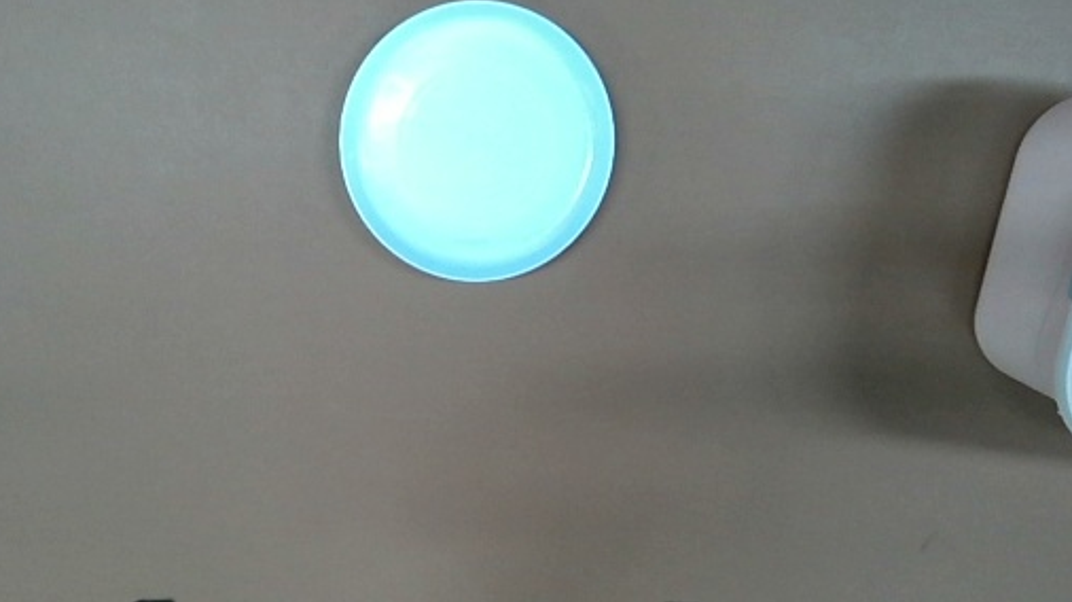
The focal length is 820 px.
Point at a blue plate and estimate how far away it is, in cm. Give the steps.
Position in the image: (475, 113)
Edge pixels: (476, 1), (476, 280)
Size in pixels = 280 - 1 = 279 px
Physical size ≈ 18.6 cm
Depth = focal length × physical size / size in pixels = 820 × 18.6 / 279 = 54.7 cm
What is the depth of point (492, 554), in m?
0.64
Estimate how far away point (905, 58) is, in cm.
55.2
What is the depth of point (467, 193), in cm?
57.3
